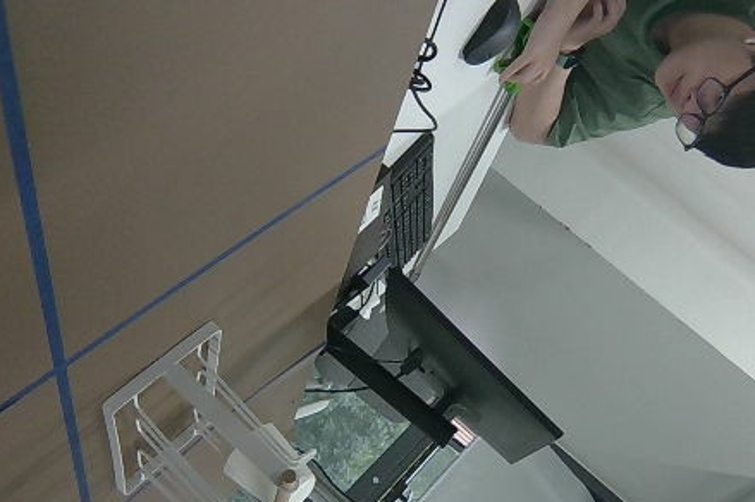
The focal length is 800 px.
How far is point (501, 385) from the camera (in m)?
1.04
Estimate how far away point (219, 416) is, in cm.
73.3
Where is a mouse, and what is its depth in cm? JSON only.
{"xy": [496, 33], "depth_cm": 110.6}
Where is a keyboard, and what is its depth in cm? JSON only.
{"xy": [408, 220], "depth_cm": 142.9}
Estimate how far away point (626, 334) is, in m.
2.53
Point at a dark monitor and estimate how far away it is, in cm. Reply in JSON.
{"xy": [484, 397], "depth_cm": 116.8}
